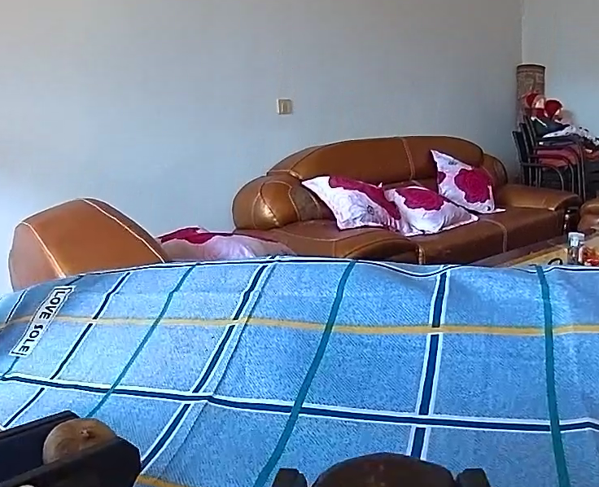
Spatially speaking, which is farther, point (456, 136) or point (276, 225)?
point (456, 136)

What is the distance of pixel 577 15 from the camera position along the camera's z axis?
349.2 cm

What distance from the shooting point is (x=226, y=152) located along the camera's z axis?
266.2 cm

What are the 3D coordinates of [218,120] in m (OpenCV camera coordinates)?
(-0.441, -0.669, 2.613)

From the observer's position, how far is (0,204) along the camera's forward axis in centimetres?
202.1

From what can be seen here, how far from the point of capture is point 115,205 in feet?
7.703

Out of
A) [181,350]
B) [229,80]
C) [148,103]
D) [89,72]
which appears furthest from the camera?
[229,80]

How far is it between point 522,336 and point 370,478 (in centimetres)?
24.0

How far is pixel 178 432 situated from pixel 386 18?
11.089 ft

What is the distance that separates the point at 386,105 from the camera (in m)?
3.238

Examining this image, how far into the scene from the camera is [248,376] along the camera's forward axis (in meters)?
0.328

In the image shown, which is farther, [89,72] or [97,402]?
[89,72]

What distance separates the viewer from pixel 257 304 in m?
0.392

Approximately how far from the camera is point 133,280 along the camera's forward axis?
0.474m

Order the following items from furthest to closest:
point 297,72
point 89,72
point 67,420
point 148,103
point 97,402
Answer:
point 297,72, point 148,103, point 89,72, point 97,402, point 67,420

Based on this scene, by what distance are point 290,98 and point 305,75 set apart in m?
0.182

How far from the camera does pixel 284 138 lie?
9.380 feet

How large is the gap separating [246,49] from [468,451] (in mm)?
2718

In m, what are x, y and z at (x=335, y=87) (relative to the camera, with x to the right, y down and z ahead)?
(0.196, -0.976, 3.004)

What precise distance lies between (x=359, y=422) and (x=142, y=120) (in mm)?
2374

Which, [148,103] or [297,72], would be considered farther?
[297,72]

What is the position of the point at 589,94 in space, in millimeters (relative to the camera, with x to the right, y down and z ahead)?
(2317, -1370, 3555)

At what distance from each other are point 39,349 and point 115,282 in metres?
0.101
